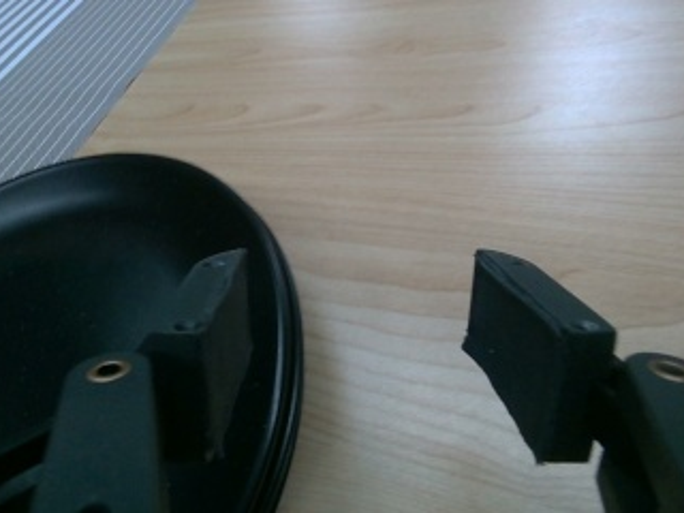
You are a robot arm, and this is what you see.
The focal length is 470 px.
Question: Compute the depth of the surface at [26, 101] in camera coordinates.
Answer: approx. 36.0 centimetres

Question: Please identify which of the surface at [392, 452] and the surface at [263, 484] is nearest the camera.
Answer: the surface at [263, 484]

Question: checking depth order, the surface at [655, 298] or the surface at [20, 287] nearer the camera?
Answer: the surface at [655, 298]

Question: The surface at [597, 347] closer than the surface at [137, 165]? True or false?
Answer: true

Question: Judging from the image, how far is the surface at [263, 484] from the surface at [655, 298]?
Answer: approx. 14.8 centimetres

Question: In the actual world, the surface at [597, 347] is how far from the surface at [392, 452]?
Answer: approx. 10.3 centimetres

